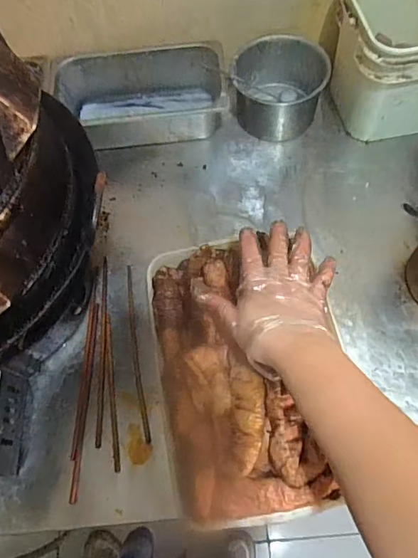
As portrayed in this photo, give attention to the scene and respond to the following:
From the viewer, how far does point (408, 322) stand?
66.8cm

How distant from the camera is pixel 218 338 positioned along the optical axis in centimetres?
55.3

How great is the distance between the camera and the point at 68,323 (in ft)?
2.305

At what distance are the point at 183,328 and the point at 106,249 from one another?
256 millimetres

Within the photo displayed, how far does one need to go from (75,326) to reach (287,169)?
0.458 metres

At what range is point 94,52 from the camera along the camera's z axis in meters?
0.798

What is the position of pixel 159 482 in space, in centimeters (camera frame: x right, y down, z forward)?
(-6.8, 27.9, 59.6)

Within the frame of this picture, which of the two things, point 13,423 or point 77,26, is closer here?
point 13,423

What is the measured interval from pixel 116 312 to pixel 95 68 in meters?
0.468

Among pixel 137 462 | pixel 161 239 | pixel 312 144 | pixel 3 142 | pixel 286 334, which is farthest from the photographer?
pixel 312 144

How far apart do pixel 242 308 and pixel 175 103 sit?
0.556 m

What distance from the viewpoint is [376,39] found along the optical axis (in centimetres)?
62.7

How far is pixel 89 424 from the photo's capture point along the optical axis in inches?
25.06

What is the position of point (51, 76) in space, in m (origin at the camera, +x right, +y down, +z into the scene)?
(-0.295, -0.378, 0.814)

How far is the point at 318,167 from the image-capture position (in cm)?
78.6

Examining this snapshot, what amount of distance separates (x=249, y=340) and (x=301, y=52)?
60.7cm

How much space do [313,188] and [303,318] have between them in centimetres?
39.6

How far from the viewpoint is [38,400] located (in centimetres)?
65.5

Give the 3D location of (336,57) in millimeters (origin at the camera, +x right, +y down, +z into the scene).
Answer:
(230, -400, 785)

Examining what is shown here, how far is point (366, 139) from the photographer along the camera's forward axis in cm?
80.0

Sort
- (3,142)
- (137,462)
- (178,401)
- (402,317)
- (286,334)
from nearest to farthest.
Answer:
(3,142) < (286,334) < (178,401) < (137,462) < (402,317)

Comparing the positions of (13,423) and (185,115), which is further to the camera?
(185,115)

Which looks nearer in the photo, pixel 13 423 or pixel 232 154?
pixel 13 423
